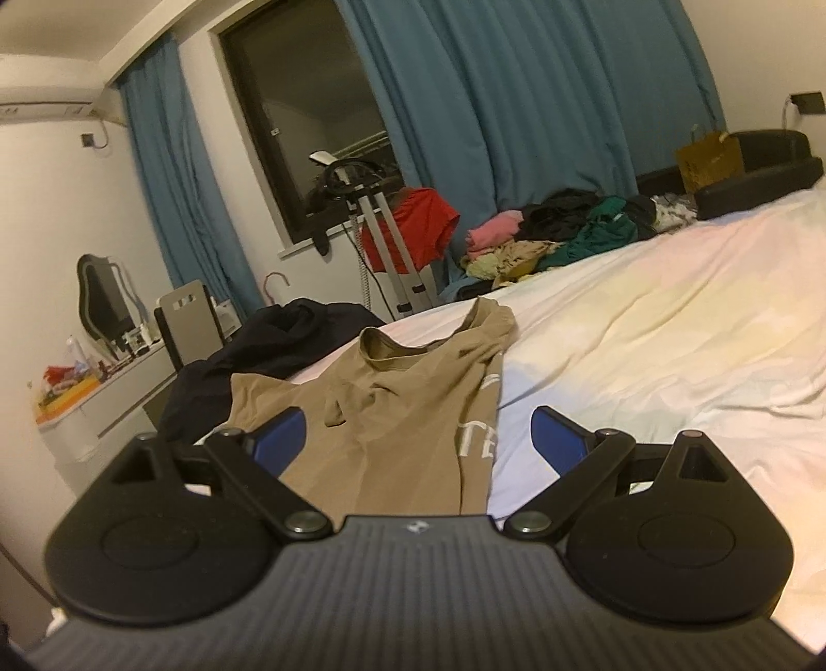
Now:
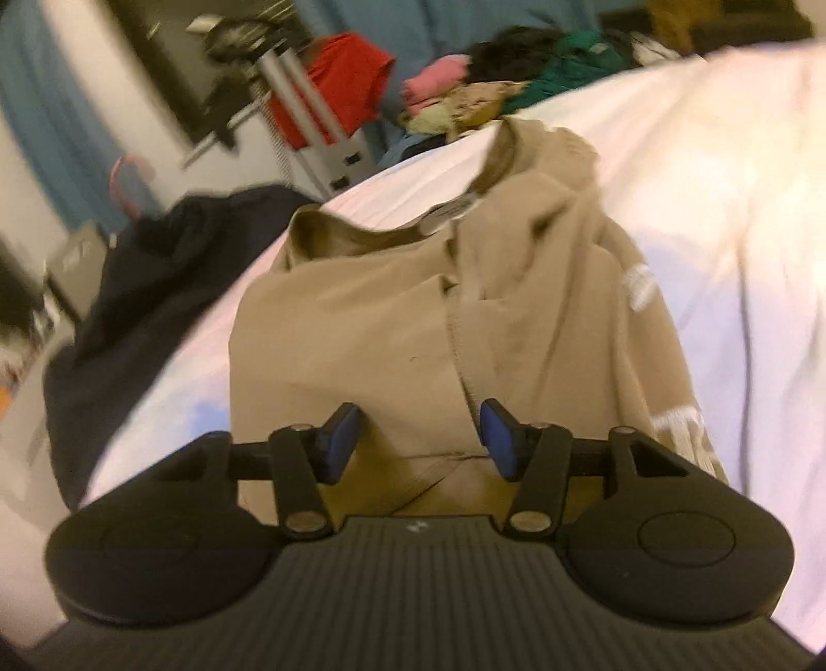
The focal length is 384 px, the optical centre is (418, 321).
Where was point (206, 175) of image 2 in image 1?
[301, 268]
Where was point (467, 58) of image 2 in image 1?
[521, 215]
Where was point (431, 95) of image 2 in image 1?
[488, 245]
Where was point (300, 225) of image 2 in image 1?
[366, 334]
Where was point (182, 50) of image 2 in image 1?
[296, 157]
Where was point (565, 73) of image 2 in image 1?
[590, 237]
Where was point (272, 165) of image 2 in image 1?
[356, 278]
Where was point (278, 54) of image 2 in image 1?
[372, 194]
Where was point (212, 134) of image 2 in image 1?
[311, 240]
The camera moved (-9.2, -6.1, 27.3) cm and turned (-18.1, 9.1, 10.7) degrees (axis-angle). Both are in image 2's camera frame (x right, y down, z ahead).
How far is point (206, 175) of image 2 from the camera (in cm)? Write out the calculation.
Match in image 1: (301, 268)
Lens distortion: too large to triangulate
Depth: about 138.1 cm
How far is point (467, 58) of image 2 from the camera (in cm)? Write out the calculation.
Match in image 1: (521, 215)
Lens distortion: too large to triangulate
Depth: about 103.1 cm
